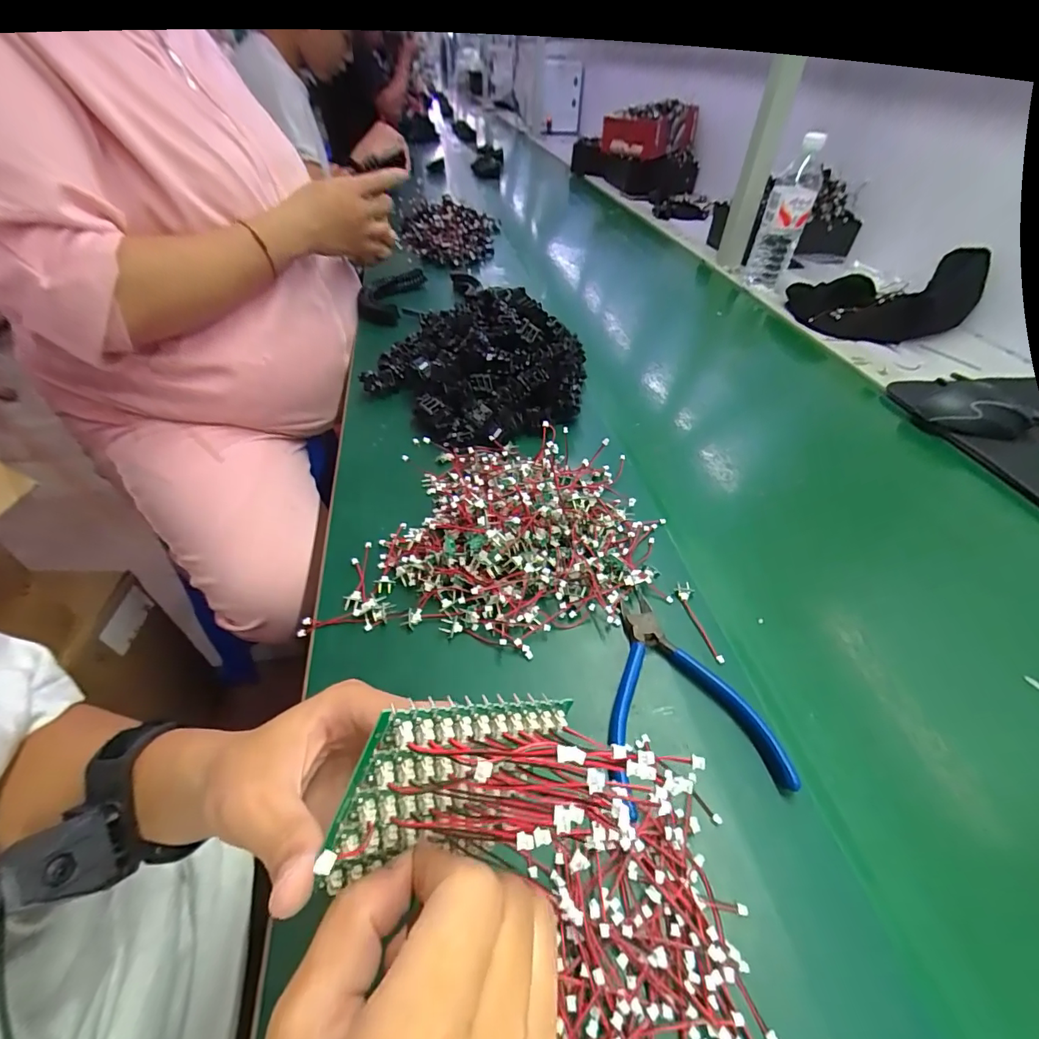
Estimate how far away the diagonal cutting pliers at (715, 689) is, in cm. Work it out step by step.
Edge pixels: (619, 608), (798, 790)
True size across the view ≈ 16.8 cm
Size in pixels = sqrt((798 - 619)^2 + (790 - 608)^2) = 255 px
Focal length ≈ 470 px
Distance = focal length * true size / size in pixels = 470 * 16.8 / 255 = 31.0 cm
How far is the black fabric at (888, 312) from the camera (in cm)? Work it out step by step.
Edge pixels: (787, 310), (990, 266)
True size across the view ≈ 34.6 cm
Size in pixels = sqrt((990 - 787)^2 + (310 - 266)^2) = 208 px
Distance = focal length * true size / size in pixels = 470 * 34.6 / 208 = 78.2 cm
